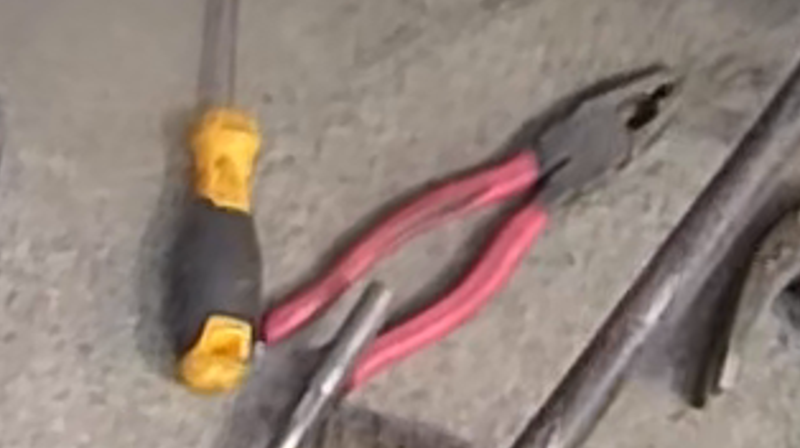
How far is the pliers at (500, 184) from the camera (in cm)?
61.9
